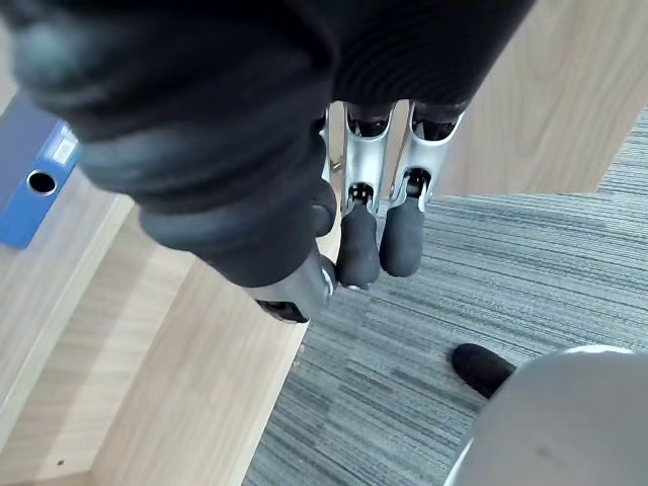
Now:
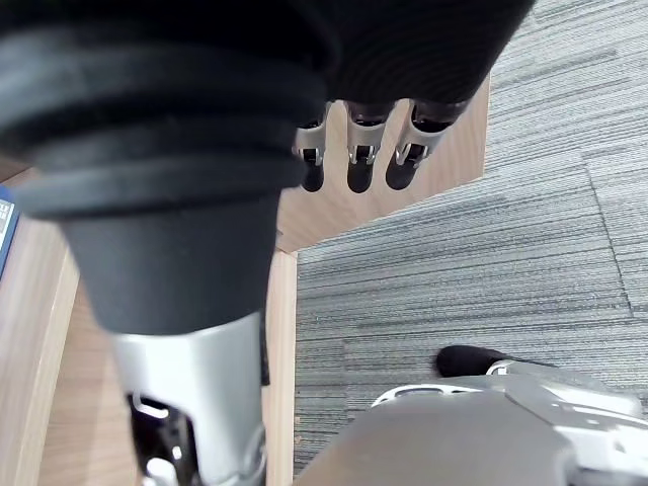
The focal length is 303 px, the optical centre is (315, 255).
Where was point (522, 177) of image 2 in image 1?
[636, 212]
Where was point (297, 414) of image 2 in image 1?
[303, 343]
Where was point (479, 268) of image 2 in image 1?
[539, 286]
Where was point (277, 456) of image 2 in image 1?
[274, 370]
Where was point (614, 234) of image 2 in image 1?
out of view
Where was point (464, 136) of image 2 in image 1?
[595, 138]
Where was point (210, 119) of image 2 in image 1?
on the gripper
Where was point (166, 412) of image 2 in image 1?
moved
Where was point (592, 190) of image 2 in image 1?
out of view
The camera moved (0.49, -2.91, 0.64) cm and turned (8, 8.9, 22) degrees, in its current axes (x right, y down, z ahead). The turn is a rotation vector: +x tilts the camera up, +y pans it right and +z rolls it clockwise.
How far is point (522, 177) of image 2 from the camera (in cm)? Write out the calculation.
Same point in image 1: (636, 212)
Lens distortion: too large to triangulate
Depth ≈ 58.2 cm
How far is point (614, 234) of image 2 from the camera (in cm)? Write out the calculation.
Same point in image 1: out of view, so can't triangulate
Depth ≈ 49.4 cm
